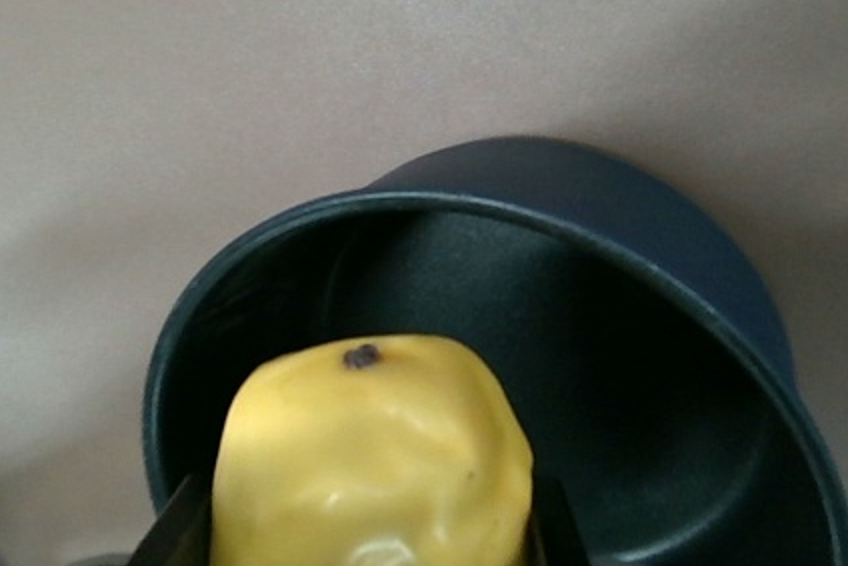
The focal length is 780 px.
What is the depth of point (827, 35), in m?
0.193
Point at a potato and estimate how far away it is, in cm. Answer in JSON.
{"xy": [367, 519], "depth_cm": 12.9}
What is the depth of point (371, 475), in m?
0.130
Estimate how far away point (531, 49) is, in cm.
22.1
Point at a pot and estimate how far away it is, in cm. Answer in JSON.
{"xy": [625, 349], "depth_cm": 22.5}
